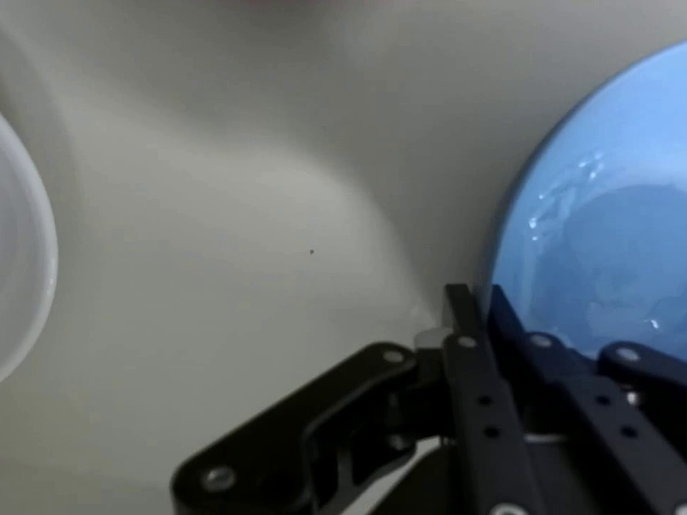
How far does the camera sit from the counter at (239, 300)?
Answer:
22.2 cm
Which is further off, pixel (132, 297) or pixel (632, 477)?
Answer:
Pixel (132, 297)
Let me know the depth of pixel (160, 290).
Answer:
22.1 cm
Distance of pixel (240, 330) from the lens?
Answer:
22.5 cm
